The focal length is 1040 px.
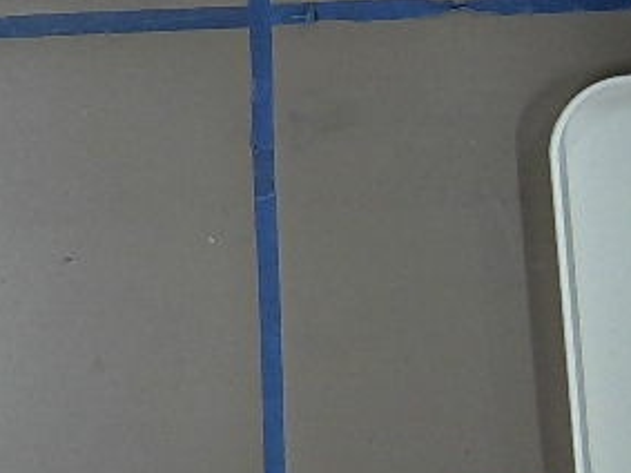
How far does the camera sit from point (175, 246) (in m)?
0.485

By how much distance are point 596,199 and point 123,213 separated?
22.1 cm

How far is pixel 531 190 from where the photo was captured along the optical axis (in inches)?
19.57

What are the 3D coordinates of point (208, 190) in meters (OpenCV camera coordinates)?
(-0.050, -0.021, 0.481)

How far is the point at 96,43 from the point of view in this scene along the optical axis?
1.522 feet

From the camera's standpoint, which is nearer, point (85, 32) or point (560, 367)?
point (85, 32)

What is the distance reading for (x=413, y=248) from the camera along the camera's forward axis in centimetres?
49.6

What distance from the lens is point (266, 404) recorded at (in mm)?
503

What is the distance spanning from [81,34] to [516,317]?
9.61 inches

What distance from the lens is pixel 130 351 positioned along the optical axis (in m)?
0.491

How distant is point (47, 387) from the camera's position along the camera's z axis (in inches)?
19.31

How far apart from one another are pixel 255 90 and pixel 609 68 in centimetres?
16.5

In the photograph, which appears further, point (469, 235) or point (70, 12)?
point (469, 235)

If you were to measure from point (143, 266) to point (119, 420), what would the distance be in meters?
0.075

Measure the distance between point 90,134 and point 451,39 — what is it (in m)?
0.173

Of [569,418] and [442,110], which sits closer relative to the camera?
[442,110]

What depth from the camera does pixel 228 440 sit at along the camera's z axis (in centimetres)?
50.4

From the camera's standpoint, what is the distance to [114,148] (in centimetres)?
47.3

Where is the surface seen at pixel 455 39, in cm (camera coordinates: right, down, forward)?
(6.5, -9.1, 48.0)

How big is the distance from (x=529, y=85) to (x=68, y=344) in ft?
0.813

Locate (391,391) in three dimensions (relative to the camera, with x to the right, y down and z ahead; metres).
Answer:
(0.036, 0.073, 0.508)
